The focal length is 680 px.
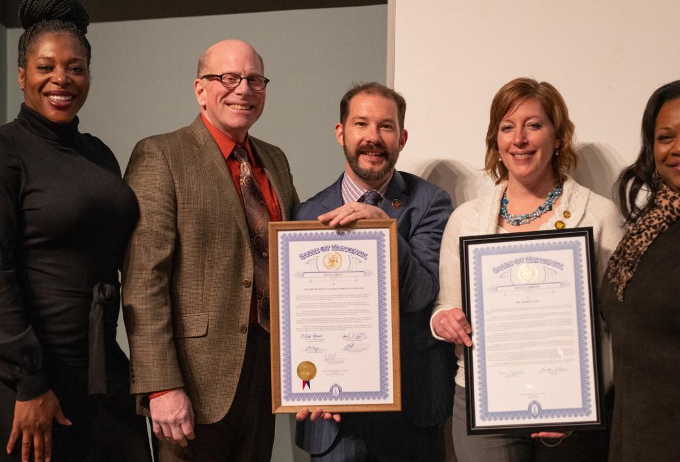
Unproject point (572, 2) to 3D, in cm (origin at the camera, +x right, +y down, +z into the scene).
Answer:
(84, -82, 243)

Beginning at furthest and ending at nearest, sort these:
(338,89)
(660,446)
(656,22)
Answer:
(338,89)
(656,22)
(660,446)

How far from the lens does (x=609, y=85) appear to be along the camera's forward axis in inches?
93.8

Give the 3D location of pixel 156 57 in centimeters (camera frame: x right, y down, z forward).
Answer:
(-86, -82, 326)

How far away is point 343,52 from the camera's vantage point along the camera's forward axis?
2928 millimetres

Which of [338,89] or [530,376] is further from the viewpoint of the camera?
[338,89]

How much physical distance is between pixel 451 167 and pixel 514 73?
0.41 metres

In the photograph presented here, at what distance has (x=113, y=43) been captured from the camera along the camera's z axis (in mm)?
3330

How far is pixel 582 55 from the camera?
7.92 feet

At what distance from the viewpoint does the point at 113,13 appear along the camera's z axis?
3317 millimetres

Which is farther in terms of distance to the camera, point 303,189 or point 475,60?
point 303,189

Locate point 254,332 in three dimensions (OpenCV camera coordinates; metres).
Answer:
(-0.26, 0.31, 2.09)

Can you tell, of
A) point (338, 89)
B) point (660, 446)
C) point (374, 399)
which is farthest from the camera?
point (338, 89)

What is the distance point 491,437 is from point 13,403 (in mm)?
1312

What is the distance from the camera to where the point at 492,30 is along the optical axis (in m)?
2.53

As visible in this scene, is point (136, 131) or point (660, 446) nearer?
point (660, 446)

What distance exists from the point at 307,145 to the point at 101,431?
1.51 metres

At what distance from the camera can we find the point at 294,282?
194 centimetres

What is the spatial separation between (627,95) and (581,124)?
18cm

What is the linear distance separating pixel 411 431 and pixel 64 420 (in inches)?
39.5

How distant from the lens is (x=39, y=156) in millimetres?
1881

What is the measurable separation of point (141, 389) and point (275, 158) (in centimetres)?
88

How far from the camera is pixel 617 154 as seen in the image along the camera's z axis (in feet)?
7.81
